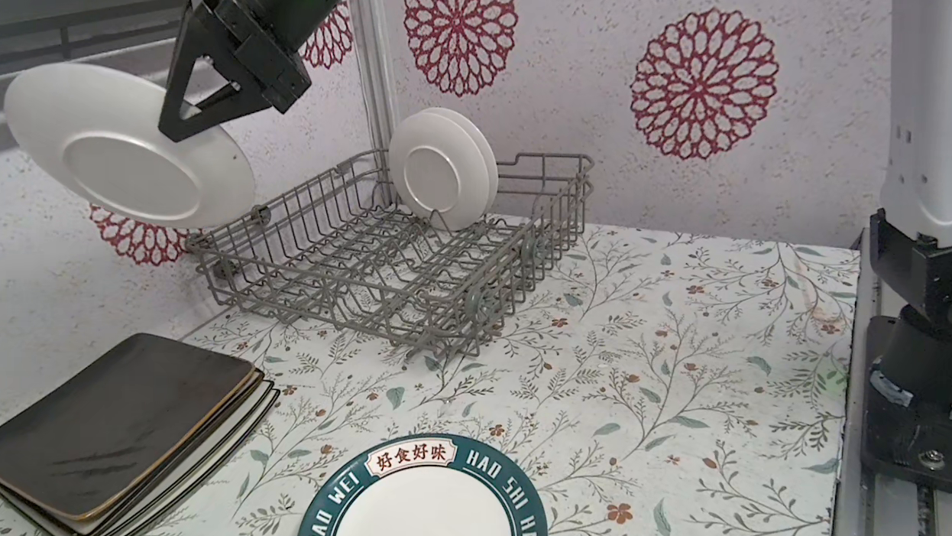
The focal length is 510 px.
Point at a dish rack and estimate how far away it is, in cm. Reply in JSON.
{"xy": [327, 255], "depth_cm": 84.7}
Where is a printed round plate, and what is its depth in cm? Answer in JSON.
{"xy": [424, 531], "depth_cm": 38.5}
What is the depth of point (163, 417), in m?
0.48
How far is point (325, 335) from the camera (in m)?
0.66
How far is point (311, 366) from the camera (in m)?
0.61
